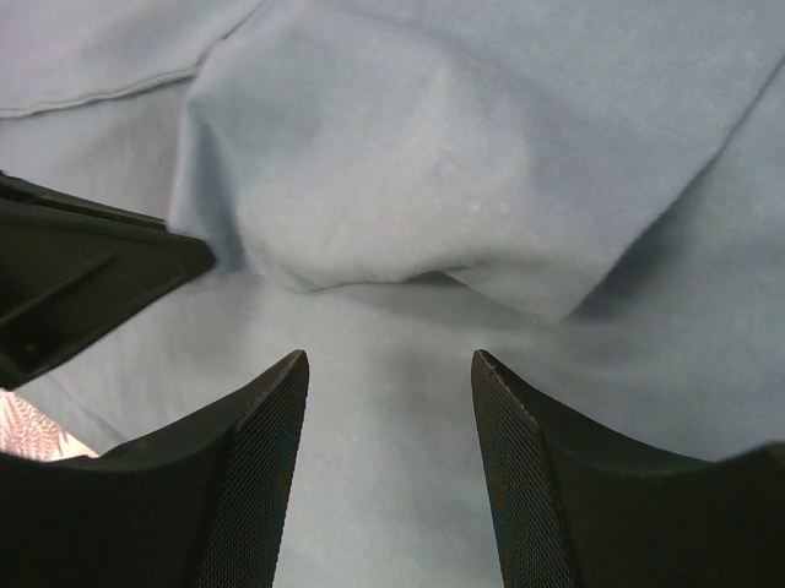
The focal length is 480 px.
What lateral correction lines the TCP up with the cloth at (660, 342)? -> That's 7.6 cm right.
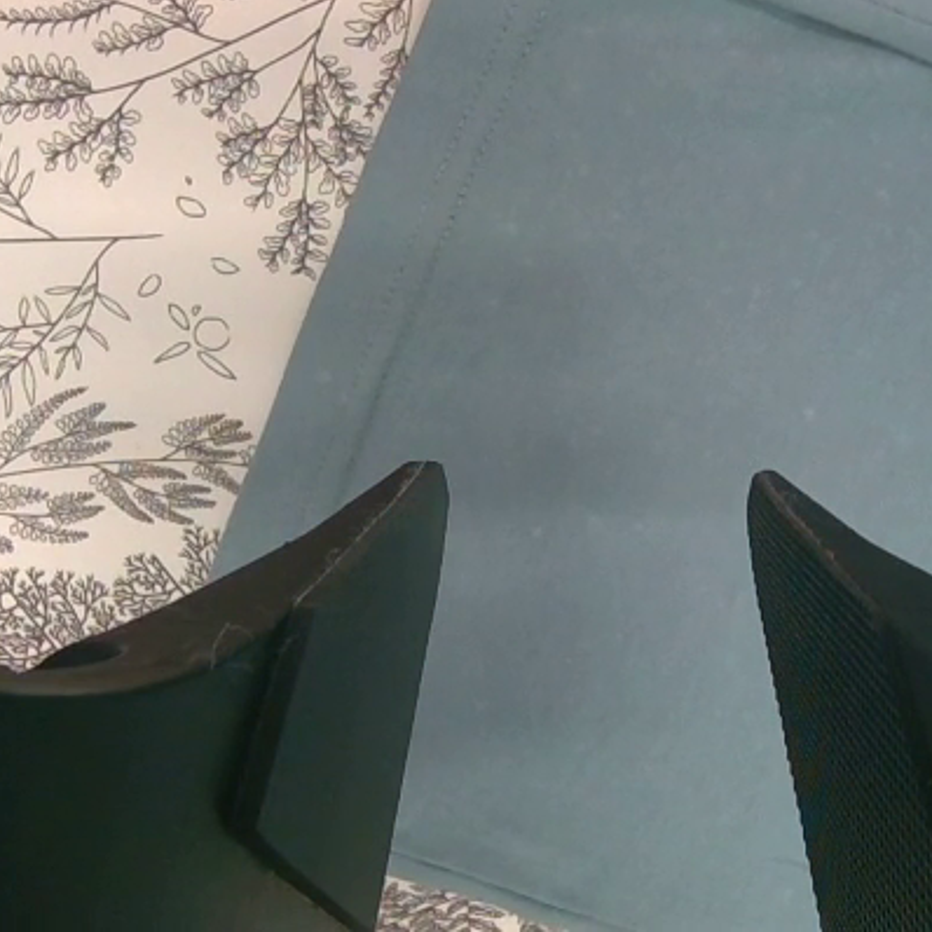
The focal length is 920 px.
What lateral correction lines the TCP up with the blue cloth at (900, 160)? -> That's 7.0 cm right.
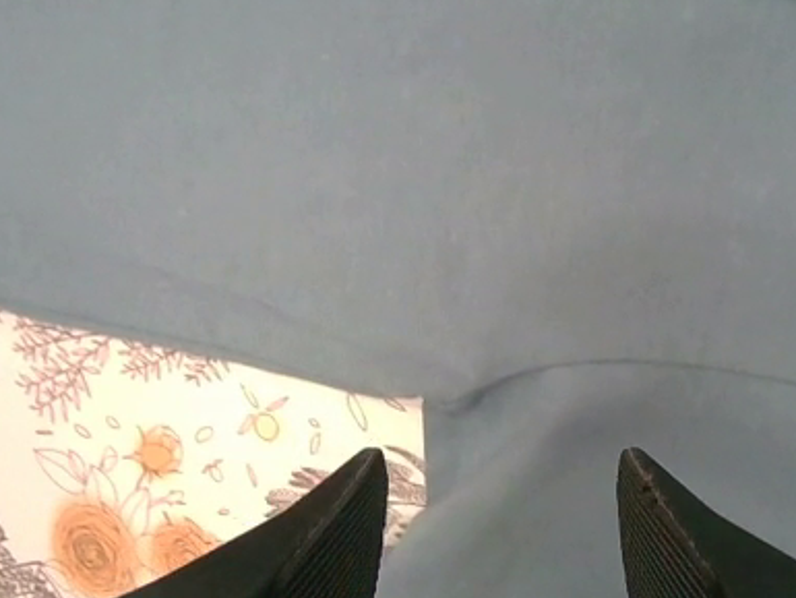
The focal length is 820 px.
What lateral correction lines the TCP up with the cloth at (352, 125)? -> That's 4.4 cm left.
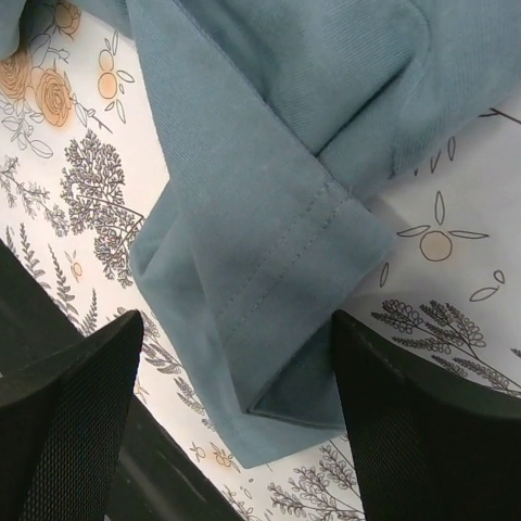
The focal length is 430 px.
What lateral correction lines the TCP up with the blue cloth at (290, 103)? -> That's 1.4 cm right.
